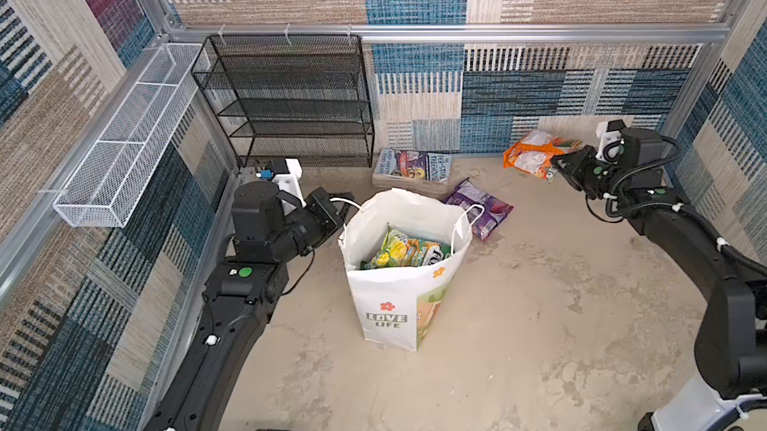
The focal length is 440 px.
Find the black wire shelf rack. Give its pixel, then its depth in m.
(264, 83), 1.076 m
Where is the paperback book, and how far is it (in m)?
(419, 165), 1.193 m
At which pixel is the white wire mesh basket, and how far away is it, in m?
(153, 102), 0.861 m
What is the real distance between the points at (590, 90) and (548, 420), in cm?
78.6
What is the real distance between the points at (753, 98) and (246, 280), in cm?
101.8
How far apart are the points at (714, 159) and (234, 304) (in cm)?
107.7
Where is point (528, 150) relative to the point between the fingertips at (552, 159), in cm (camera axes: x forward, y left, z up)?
5.9, 3.7, 2.7
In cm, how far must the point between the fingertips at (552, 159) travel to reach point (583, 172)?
10.4
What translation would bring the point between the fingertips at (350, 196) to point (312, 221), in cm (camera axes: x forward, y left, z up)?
-10.1, 3.9, -3.8
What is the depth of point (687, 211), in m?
0.628
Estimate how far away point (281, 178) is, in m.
0.687
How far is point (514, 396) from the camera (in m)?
0.838
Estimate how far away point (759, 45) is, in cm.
90.2
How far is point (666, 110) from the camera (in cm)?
119.2
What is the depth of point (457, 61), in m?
1.067
